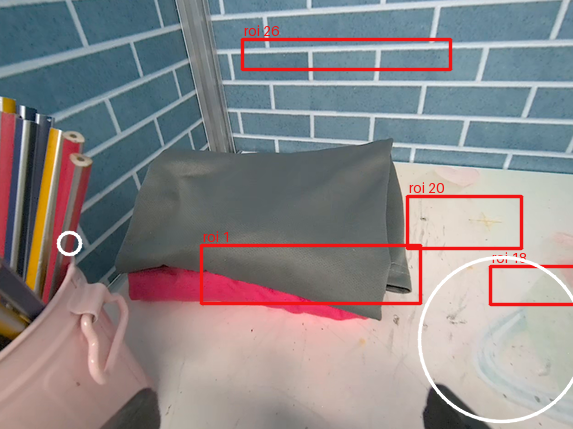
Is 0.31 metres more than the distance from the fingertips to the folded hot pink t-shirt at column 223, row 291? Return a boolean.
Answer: true
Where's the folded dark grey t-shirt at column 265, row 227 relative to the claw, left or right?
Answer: left
